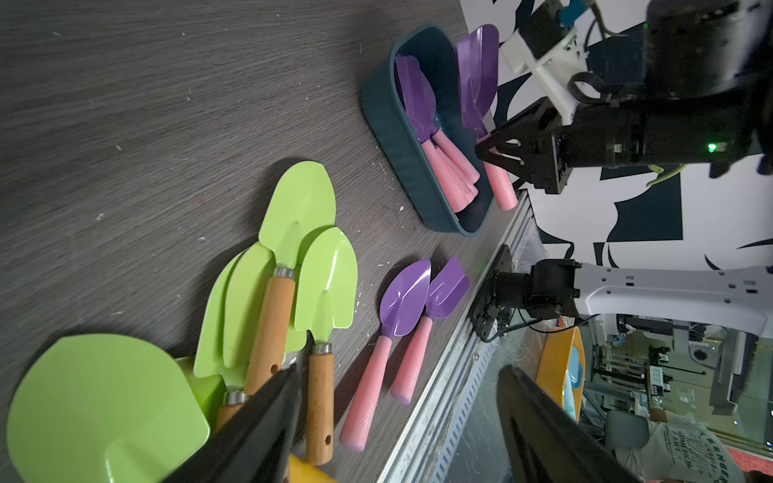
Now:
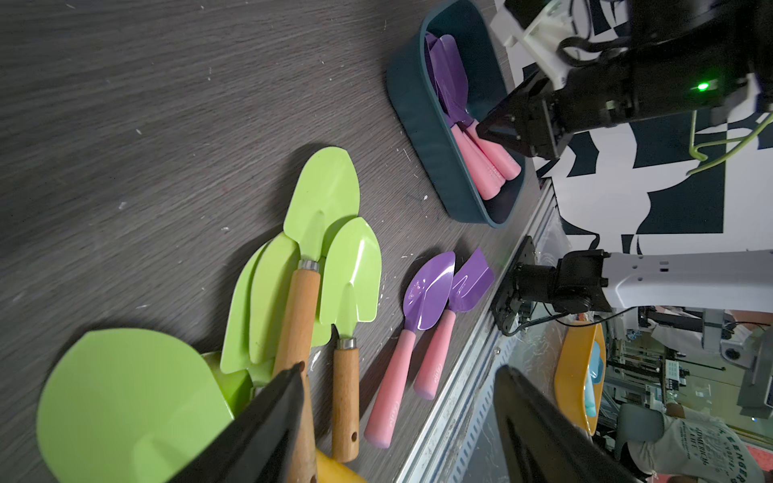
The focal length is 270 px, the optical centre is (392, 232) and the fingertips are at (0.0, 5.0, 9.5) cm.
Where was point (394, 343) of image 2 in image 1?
[370, 349]
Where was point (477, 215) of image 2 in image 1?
[450, 225]
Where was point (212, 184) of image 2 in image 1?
[189, 197]
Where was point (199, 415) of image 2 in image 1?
[172, 420]
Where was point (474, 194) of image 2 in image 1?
[445, 205]
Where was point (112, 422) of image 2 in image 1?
[84, 426]
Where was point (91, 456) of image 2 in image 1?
[62, 460]
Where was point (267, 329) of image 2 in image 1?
[242, 334]
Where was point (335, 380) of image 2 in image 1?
[310, 385]
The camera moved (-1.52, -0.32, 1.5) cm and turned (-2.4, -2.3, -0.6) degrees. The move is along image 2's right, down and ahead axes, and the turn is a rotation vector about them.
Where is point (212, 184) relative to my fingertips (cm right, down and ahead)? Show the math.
Same point in image 1: (189, 197)
Lens distortion: small
With the camera's turn undone = (189, 197) rotated by (2.4, 2.3, 0.6) degrees = (205, 185)
Shift in x = 205 - 212 = -7 px, too small to triangulate
Depth ≈ 18.4 cm
Right of the camera ≈ -12.3 cm
Down from the camera ≈ -3.0 cm
Offset = (right, down, depth) - fingertips = (-12.3, -3.0, 18.4) - (0.0, 5.0, 9.5) = (-12.3, -8.0, 8.9) cm
Would the fingertips close on that exact spot? no
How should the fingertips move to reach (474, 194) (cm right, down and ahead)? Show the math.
Same point in image 1: (445, 205)
Lens distortion: small
With the camera's turn undone = (445, 205) rotated by (2.4, 2.3, 0.6) degrees = (457, 194)
Shift in x = 457 - 474 = -17 px
Pixels from centre = 457 - 392 = 65 px
Depth = (focal length × move right - pixels from centre × move ahead) / shift = (270 × (-1.52) - 65 × 1.5) / (-17) = (-410.4 - 97.5) / (-17) = -507.9 / (-17) = 29.9 cm
Right of the camera ≈ 9.0 cm
Down from the camera ≈ -4.0 cm
Offset = (right, down, depth) - fingertips = (9.0, -4.0, 29.9) - (0.0, 5.0, 9.5) = (9.0, -9.0, 20.4) cm
Would the fingertips close on that exact spot? no
